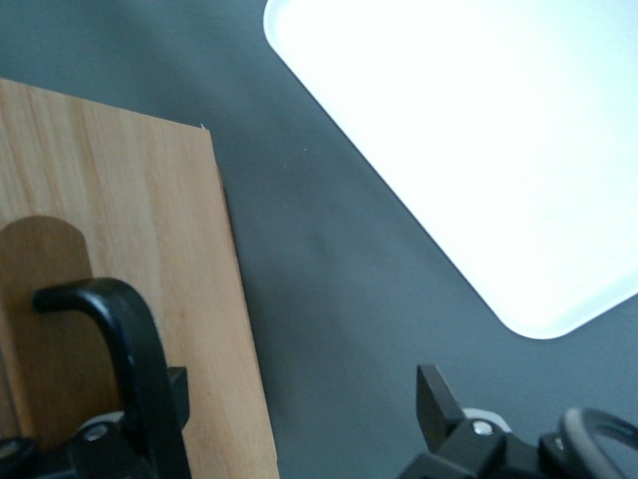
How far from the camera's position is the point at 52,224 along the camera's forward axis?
0.436 ft

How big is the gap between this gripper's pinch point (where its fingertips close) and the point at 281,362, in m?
0.273

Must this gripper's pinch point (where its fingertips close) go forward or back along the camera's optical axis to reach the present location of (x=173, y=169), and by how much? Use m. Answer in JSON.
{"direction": "forward", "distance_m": 0.046}

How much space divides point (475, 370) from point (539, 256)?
116mm

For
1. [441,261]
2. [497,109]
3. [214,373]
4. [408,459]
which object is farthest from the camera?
[408,459]

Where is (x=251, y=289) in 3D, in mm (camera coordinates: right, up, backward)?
(-77, -54, -413)

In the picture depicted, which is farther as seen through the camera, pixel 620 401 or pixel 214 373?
pixel 620 401

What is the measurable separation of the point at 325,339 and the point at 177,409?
0.891 ft

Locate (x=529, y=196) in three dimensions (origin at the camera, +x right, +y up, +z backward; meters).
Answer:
(0.165, 0.035, -0.306)

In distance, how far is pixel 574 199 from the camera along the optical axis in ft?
0.971

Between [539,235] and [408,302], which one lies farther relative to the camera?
[408,302]

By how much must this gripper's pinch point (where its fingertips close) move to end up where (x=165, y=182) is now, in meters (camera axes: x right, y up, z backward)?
(-0.070, 0.082, -0.038)

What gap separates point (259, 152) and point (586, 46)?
0.930 ft

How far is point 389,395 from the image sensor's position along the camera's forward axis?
1.233 ft

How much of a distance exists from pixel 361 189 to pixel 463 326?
0.154m

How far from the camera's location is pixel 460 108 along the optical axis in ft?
1.031

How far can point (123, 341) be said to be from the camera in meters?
0.105

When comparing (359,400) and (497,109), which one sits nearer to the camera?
(497,109)

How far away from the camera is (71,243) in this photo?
137 mm

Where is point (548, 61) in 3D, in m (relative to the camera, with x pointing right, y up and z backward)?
(0.171, 0.136, -0.289)

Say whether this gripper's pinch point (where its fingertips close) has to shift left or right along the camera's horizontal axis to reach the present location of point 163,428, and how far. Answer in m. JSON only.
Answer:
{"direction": "left", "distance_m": 0.037}

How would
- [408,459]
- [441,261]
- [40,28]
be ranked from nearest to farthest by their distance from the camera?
[441,261], [408,459], [40,28]

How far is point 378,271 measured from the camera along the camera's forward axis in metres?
0.361

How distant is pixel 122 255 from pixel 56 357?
0.047 metres

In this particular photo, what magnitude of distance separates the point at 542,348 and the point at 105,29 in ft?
1.813

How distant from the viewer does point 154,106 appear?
0.421m

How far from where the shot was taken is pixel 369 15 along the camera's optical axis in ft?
1.075
